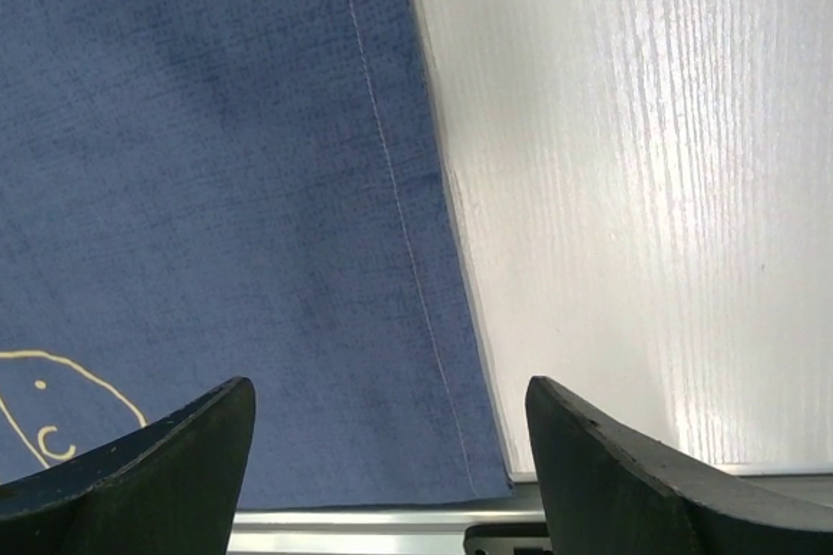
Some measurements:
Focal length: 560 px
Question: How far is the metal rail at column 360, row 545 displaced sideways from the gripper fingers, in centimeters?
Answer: 2.4 centimeters left

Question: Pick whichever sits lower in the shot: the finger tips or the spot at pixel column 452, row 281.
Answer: the finger tips

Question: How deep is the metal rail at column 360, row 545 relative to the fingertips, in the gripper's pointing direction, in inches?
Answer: 1.5 inches

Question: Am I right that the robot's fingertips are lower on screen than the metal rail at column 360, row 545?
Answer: no

